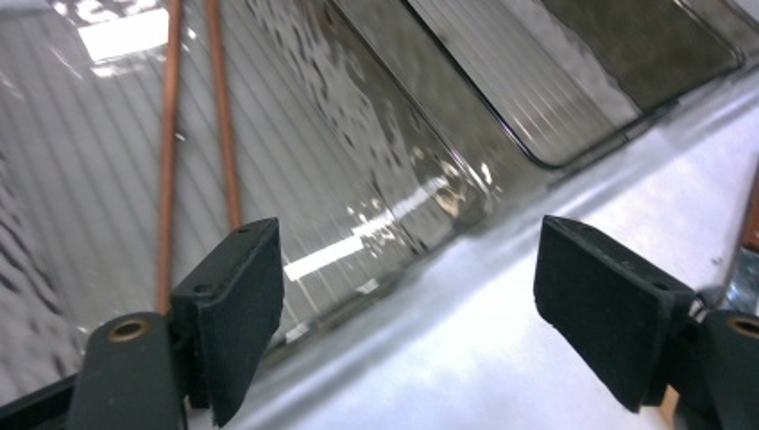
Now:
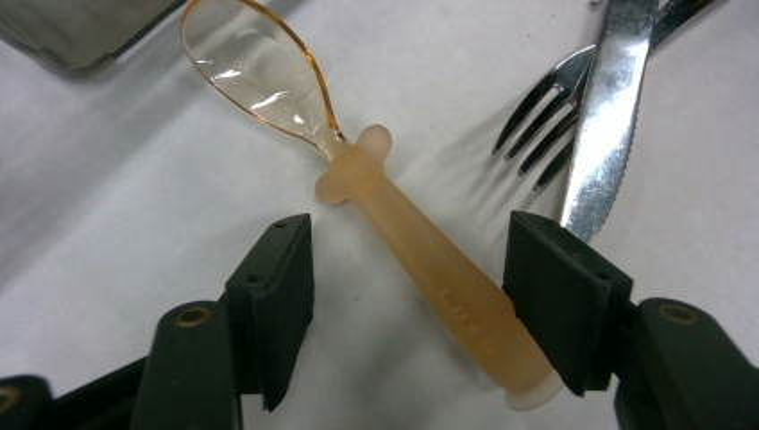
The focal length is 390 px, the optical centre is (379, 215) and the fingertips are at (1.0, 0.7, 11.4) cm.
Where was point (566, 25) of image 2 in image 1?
[718, 269]
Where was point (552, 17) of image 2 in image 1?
[713, 261]
